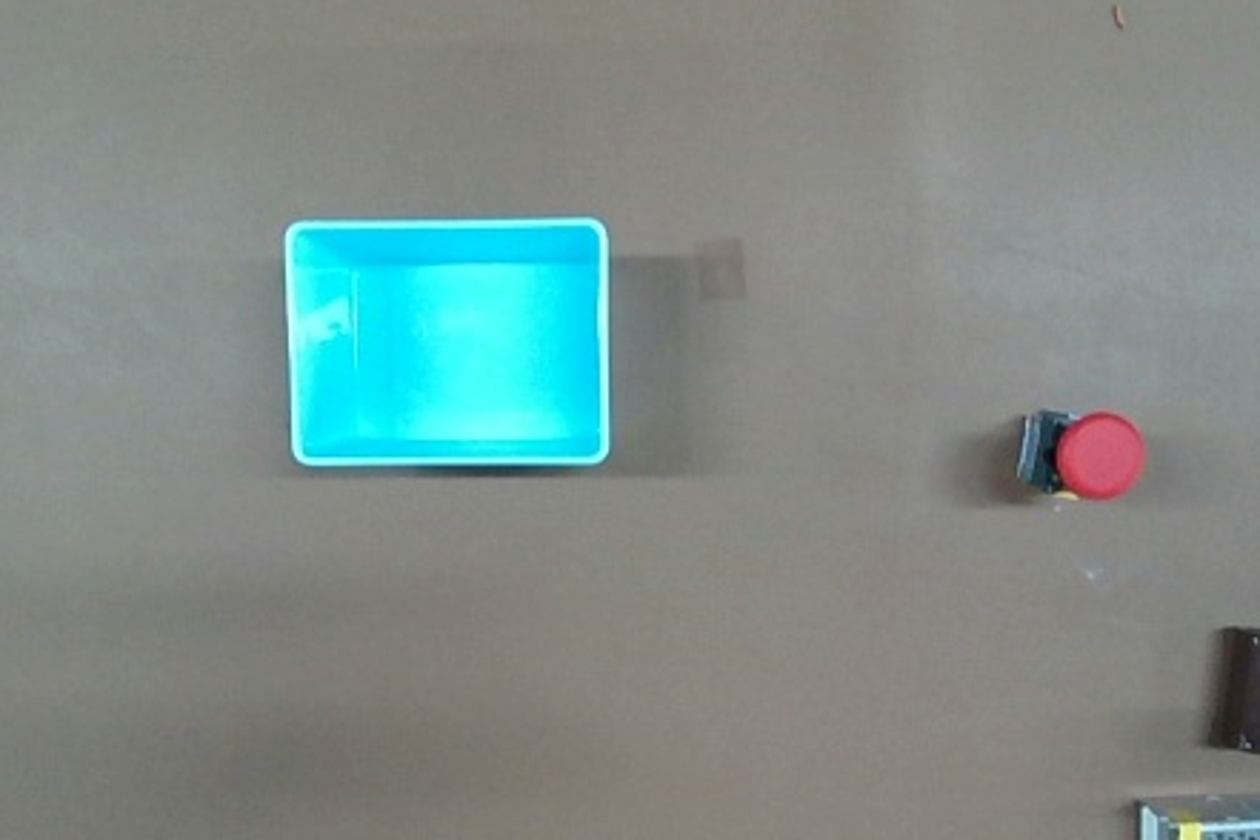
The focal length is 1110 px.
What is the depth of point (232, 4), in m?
0.55
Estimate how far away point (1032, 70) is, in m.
0.54
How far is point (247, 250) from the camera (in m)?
0.56
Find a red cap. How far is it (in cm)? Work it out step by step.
Location: (1104, 447)
Opposite edges: (1058, 455), (1144, 455)
Span in pixels = 1144 - 1058 = 86 px
Physical span ≈ 3.8 cm
Depth = focal length · physical span / span in pixels = 1110 · 3.8 / 86 = 49.0 cm
